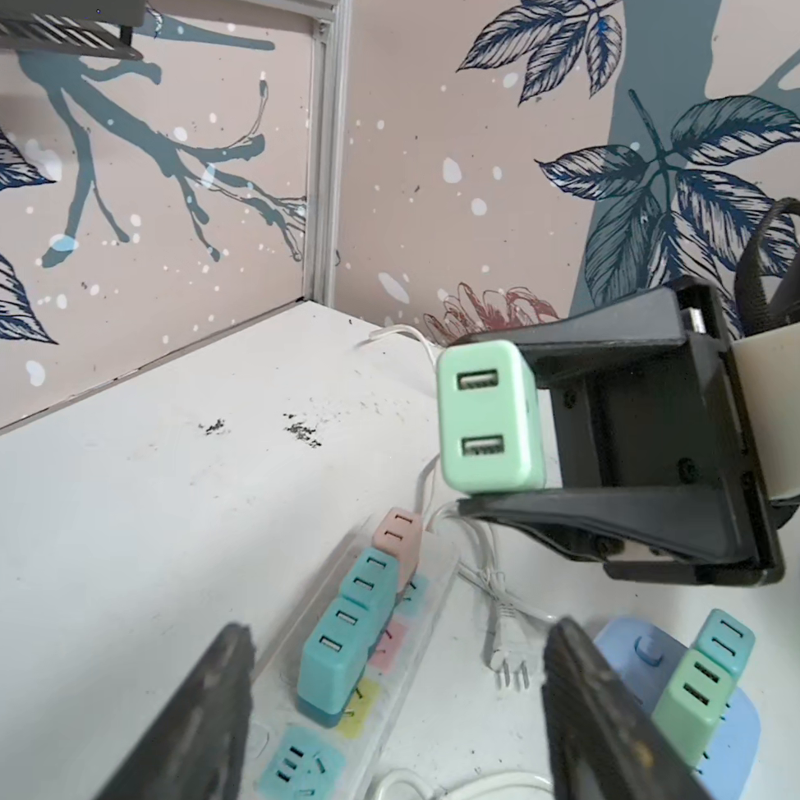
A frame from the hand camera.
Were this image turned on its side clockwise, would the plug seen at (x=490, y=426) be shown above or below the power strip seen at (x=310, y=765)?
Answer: below
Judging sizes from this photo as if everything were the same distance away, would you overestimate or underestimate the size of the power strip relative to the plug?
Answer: underestimate
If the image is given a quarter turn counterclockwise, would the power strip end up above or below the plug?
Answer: below
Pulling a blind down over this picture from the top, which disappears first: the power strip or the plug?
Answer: the plug
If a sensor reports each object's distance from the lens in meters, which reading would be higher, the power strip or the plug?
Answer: the power strip
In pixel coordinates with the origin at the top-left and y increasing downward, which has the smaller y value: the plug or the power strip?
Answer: the plug
